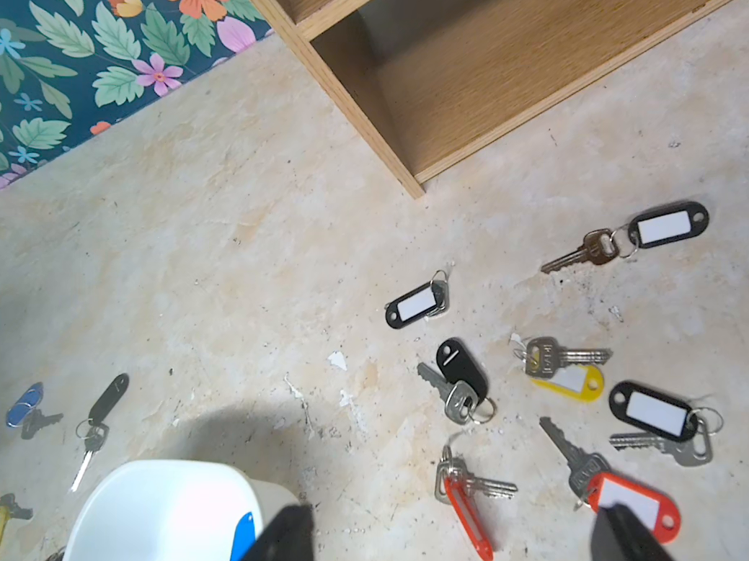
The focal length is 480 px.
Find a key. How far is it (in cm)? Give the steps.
Location: (597, 250)
Opposite edges: (541, 266), (613, 242)
Size in the image = √((613 - 541)² + (266 - 242)²) = 76 px
Real size ≈ 5.0 cm
Distance = focal length · real size / size in the image = 480 · 5.0 / 76 = 31.6 cm
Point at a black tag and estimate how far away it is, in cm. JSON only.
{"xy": [654, 412], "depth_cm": 27.7}
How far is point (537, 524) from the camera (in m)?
0.281
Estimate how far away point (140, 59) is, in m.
0.602
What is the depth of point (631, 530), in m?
0.087
